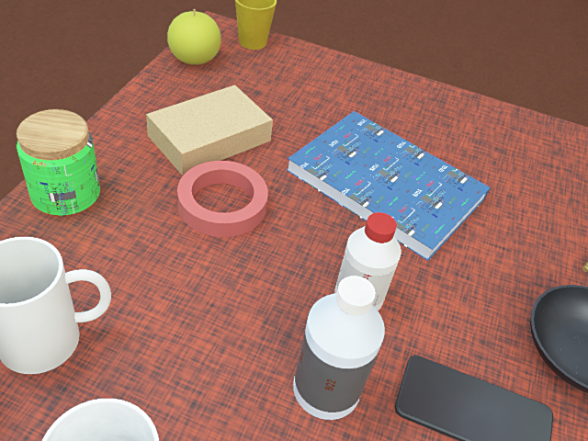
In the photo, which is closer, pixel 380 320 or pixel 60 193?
pixel 380 320

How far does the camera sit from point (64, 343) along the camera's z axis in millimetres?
589

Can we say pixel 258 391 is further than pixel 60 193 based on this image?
No

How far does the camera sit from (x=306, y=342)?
543 mm

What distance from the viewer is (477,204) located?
826mm

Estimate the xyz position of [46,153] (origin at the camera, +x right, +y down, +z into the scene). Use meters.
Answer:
(-0.264, -0.071, 0.662)

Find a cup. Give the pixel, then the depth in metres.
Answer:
(254, 22), 0.986 metres

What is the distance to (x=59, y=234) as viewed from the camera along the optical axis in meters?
0.71

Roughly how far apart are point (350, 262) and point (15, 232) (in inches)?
15.11

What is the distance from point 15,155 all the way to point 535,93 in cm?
210.2

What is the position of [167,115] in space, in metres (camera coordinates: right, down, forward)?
(-0.168, -0.140, 0.825)

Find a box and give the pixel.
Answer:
(209,128)

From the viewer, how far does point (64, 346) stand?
1.943ft

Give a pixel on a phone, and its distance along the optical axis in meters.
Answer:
(469, 405), 0.614 meters

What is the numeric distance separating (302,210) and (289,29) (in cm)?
223.1

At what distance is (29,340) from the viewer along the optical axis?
55.3 cm

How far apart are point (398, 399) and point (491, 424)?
92mm

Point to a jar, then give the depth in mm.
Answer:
(58, 162), 673 mm

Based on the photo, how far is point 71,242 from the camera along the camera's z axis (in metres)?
0.71

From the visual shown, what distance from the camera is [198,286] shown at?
2.250 feet

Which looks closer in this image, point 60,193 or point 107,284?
point 107,284
